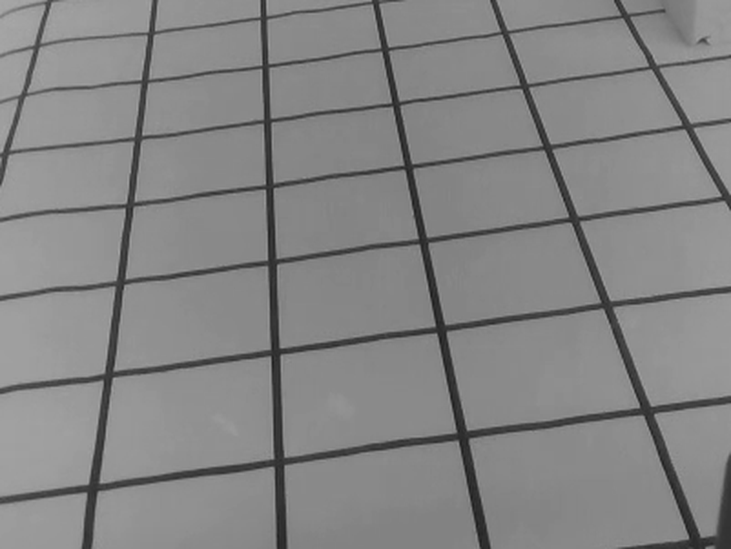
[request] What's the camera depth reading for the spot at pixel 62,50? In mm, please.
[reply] The camera is 497 mm from the spot at pixel 62,50.
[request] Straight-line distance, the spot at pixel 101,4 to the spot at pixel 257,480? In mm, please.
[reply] Around 306 mm.
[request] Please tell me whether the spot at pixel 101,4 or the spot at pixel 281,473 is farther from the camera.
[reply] The spot at pixel 101,4 is farther.
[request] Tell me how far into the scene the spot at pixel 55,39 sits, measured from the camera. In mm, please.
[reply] 506 mm or so.
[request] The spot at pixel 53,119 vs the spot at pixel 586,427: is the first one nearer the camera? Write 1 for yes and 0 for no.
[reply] 0
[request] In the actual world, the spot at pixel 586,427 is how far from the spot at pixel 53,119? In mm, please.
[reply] The distance is about 262 mm.
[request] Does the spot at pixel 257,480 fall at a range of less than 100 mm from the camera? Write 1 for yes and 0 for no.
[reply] 0
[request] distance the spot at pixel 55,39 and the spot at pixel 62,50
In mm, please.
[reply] About 12 mm.
